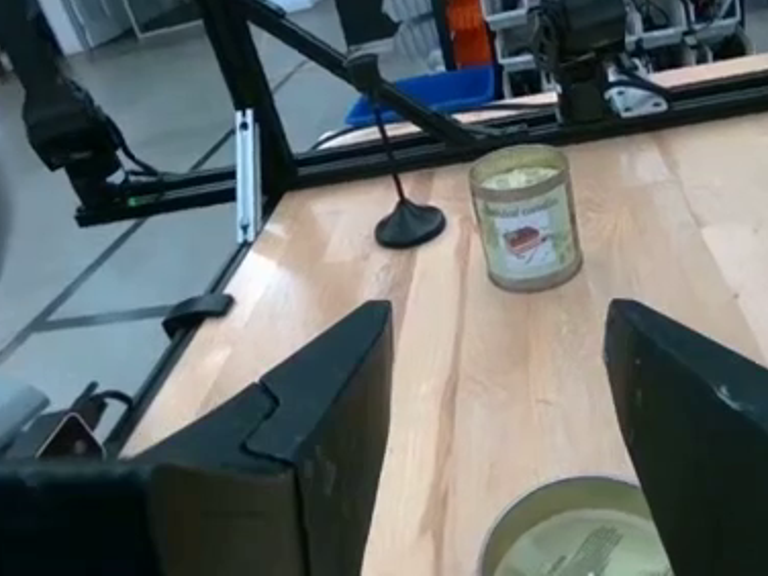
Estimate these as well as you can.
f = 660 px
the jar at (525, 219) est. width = 7.2 cm.
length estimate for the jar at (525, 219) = 11.1 cm.
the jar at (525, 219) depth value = 47.9 cm.
